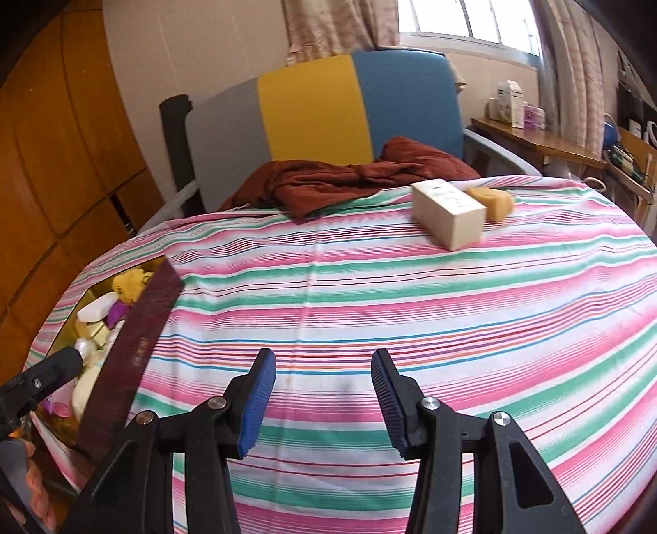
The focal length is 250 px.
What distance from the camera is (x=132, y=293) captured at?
278mm

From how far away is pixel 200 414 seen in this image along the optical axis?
6.9 cm

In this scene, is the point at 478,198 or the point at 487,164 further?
the point at 487,164

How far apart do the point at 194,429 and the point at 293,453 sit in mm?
107

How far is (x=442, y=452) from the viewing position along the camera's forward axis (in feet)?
0.170

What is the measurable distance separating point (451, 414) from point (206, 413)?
0.081 metres

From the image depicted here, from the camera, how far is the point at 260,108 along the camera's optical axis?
30.34 inches

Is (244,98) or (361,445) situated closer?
(361,445)

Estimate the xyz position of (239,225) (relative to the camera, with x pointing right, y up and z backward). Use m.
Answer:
(-0.147, 0.108, -0.418)

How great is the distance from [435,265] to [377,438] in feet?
0.614

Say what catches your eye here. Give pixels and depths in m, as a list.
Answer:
- tan wedge (495,206): 0.272 m

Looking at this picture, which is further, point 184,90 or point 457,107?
point 184,90

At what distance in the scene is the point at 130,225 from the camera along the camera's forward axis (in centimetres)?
104.4

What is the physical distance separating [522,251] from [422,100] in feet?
2.570

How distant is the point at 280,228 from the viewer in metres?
0.375

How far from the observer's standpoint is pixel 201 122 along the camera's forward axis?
82.1 centimetres

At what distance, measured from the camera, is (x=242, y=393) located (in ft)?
0.273

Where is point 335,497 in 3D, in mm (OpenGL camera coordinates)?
(8, -130, -115)
